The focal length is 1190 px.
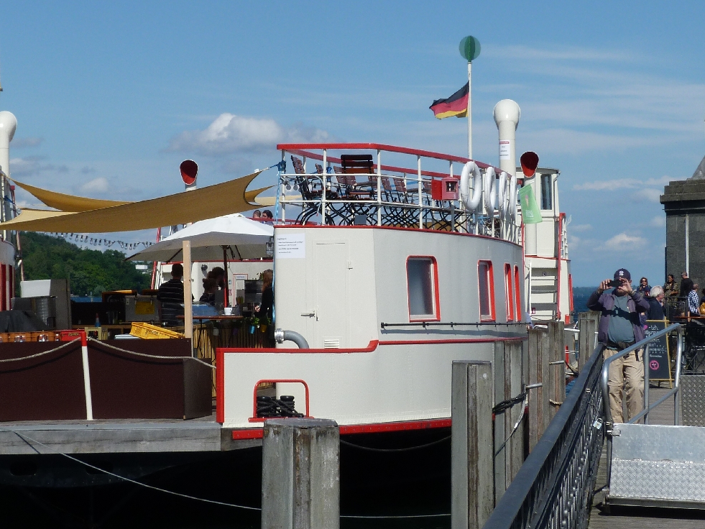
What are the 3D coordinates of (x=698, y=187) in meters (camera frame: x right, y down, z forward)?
(8.73, -1.94, 30.50)

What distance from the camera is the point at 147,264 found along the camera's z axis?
2105 centimetres

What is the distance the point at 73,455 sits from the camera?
1215 cm

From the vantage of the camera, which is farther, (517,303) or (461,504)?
(517,303)

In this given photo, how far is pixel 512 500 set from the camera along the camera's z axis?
15.5 ft

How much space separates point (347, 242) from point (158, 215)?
229cm

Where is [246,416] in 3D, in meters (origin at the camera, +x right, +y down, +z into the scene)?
(-1.10, 1.58, 12.42)

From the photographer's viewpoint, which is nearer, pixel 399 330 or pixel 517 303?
pixel 399 330

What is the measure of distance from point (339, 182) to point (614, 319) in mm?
3751

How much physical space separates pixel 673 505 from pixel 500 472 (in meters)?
1.46

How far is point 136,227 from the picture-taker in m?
14.5

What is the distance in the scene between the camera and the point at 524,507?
193 inches

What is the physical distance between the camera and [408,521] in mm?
15234

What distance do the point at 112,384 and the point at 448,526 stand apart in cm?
499

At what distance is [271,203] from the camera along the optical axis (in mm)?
15178

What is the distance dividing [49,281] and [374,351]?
485 centimetres

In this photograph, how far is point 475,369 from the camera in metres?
8.72

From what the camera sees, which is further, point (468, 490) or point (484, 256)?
point (484, 256)

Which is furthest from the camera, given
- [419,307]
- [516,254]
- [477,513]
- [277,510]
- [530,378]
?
[516,254]

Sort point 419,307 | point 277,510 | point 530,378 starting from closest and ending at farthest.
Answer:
point 277,510 < point 530,378 < point 419,307

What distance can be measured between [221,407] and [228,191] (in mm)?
2817

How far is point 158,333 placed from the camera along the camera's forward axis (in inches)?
526

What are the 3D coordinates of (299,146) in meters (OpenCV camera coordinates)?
(-0.64, -1.42, 14.31)
